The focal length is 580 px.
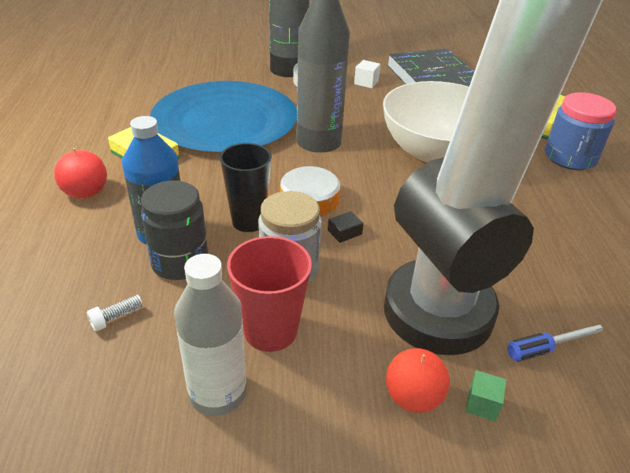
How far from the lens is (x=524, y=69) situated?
470mm

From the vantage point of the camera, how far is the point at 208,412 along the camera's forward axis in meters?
0.571

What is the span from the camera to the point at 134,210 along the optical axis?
736 millimetres

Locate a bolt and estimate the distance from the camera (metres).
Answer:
[113, 312], 0.649 metres

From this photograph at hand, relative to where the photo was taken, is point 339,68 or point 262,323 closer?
point 262,323

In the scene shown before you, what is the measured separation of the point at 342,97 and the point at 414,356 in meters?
0.482

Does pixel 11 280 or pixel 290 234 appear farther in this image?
pixel 11 280

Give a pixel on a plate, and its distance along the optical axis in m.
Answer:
[224, 115], 1.028 m

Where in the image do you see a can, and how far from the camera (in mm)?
(314,186), 819 mm

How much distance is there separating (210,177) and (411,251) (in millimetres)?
326

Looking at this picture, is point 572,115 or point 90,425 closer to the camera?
point 90,425

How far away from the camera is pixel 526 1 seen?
448 millimetres

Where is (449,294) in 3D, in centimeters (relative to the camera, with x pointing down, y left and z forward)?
(6.1, -14.2, 61.6)

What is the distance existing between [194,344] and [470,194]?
0.929 ft

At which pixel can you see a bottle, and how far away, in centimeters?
(211, 338), 50.1 centimeters

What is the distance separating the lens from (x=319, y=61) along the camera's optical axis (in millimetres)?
855

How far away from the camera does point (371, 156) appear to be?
3.118 feet

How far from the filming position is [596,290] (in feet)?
2.396

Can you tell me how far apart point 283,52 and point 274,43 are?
2.4cm

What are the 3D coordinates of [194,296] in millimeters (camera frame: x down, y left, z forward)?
(50, 101, 490)

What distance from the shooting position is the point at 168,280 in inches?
28.19
